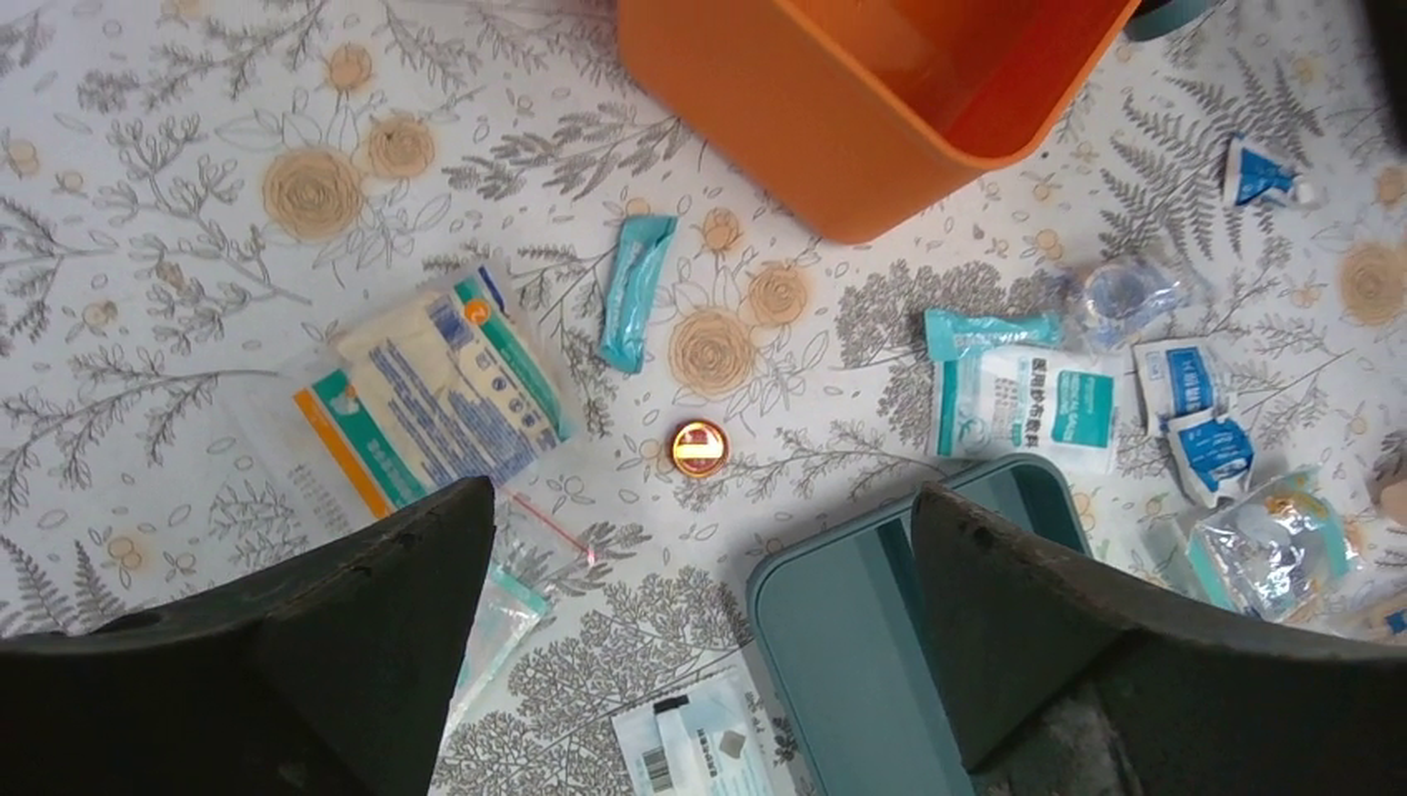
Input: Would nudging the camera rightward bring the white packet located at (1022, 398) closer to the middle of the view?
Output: Yes.
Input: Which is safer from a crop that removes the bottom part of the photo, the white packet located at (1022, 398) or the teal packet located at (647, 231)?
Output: The teal packet.
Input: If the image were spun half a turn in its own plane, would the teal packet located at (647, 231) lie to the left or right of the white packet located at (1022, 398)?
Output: Right.
